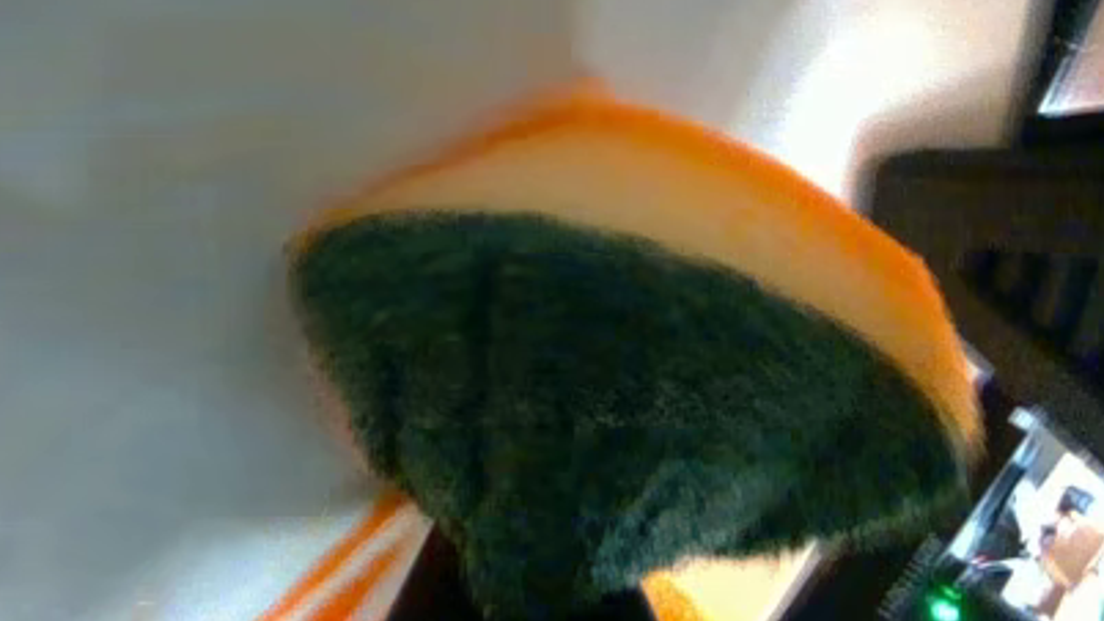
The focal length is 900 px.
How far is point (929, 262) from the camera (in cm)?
11.2
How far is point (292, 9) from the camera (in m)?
0.068
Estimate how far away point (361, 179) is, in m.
0.078
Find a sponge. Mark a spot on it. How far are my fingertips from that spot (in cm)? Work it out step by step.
Where the fingertips would meet: pixel (522, 537), depth ≈ 9.5 cm
Sponge: pixel (641, 358), depth ≈ 7.4 cm
Ahead = object depth − fingertip depth = 7.4 − 9.5 = -2.1 cm
Right of the fingertips ≈ 1.0 cm
Down from the fingertips ≈ -2.2 cm
Total distance = √(ahead² + right² + down²) = √((-2.1)² + 1.0² + (-2.2)²) = 3.2 cm
